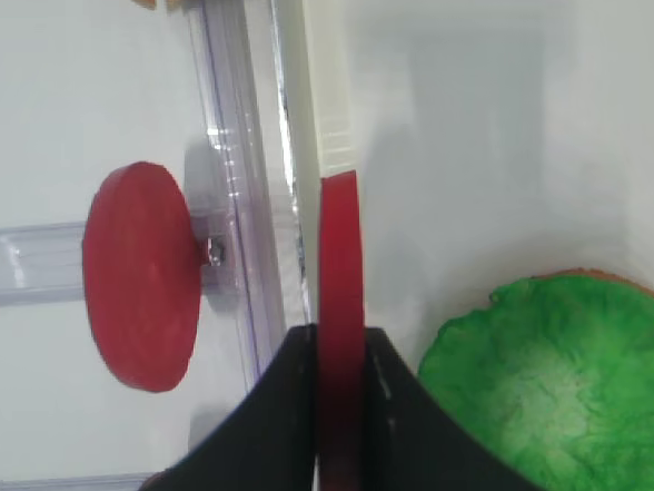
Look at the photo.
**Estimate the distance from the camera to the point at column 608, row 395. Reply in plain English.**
Estimated at 8.9 inches.

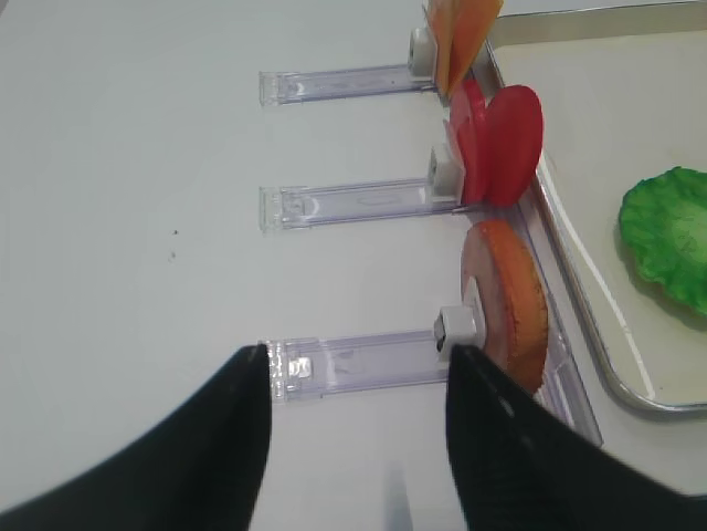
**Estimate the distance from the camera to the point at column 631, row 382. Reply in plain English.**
Estimated at 12.4 inches.

